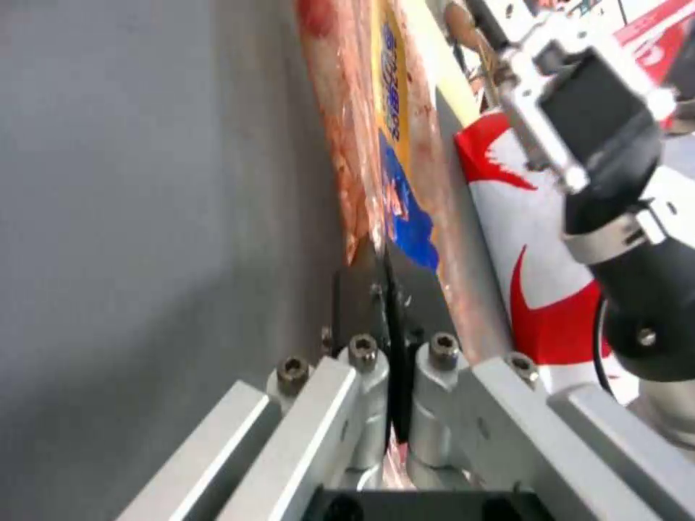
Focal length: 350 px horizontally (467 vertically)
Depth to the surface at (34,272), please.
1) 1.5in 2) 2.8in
2
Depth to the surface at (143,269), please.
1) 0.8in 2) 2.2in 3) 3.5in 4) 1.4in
3
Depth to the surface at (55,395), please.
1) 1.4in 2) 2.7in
2
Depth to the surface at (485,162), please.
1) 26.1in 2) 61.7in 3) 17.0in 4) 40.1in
3
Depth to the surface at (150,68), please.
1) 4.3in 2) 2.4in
1
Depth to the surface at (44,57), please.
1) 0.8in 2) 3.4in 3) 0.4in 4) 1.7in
2
